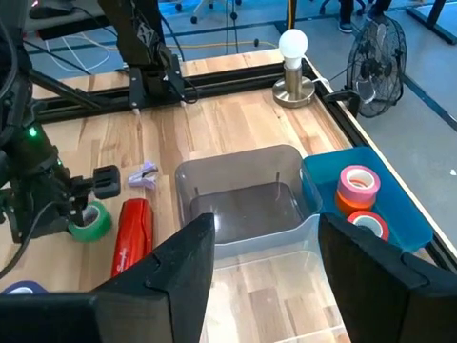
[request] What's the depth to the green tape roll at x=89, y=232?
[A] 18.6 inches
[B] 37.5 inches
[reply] [A] 18.6 inches
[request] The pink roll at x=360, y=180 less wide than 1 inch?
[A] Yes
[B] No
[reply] [B] No
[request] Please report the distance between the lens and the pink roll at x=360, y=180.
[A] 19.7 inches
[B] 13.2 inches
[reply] [A] 19.7 inches
